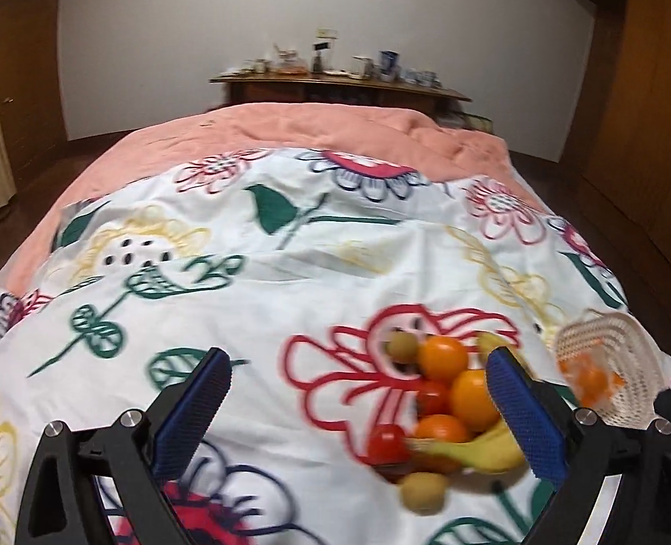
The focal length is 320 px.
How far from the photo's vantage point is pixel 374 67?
2.207 m

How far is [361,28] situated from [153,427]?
9.656 ft

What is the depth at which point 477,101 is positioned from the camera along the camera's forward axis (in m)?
2.482

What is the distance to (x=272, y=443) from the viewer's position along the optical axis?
0.168 meters

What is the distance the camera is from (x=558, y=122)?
98.13 inches

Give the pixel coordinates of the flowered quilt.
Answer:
(307,259)

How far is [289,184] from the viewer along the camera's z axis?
0.492 metres

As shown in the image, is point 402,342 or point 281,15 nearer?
point 402,342

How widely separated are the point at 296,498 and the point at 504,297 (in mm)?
265

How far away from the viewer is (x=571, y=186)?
2.336 m

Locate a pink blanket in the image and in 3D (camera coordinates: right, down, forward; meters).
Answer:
(307, 134), at (-0.091, -0.418, 0.907)

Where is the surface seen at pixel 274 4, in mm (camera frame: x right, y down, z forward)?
(-566, -2265, 1962)

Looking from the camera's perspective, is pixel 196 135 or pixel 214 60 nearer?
pixel 196 135

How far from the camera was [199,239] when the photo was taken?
47.6 centimetres

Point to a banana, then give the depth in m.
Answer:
[478, 450], 0.151 m

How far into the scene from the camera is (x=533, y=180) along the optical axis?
2.789m

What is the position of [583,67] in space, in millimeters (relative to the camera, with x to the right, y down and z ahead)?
(2548, -2134, 2014)

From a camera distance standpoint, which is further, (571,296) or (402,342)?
(571,296)

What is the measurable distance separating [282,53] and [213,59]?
66.0cm

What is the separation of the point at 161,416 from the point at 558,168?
12.483 ft
